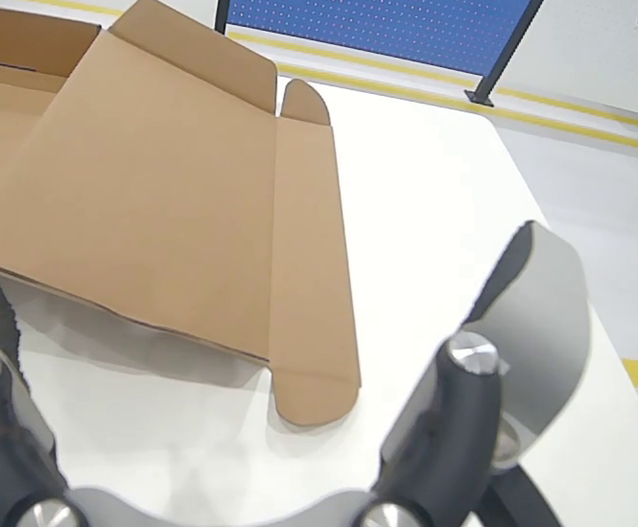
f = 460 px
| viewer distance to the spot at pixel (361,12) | 227.1 centimetres |
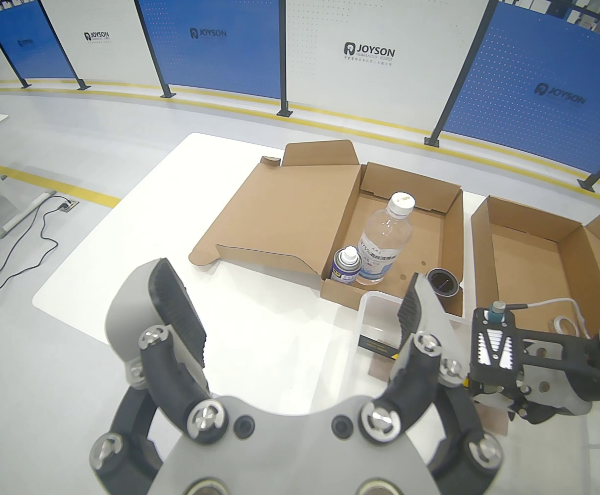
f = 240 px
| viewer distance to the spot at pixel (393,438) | 5.3 centimetres |
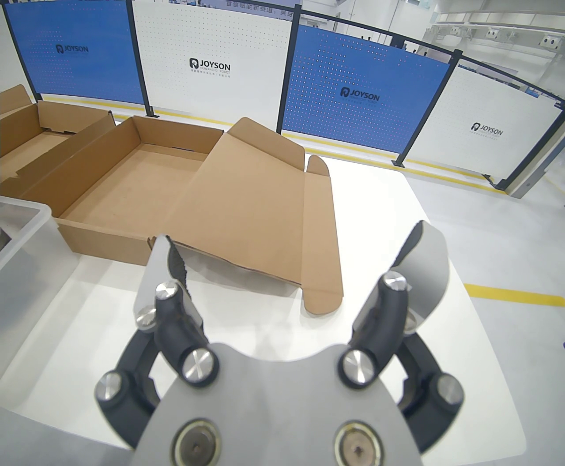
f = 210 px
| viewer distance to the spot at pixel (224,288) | 29.0 centimetres |
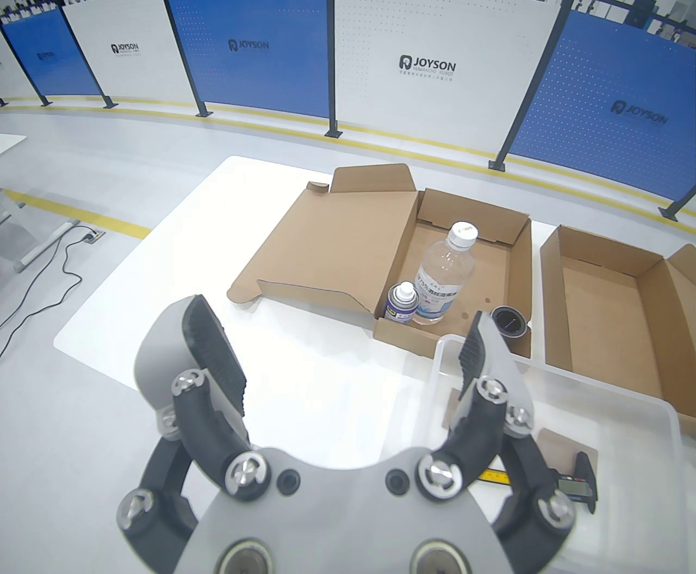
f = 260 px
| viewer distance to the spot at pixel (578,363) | 39.6 centimetres |
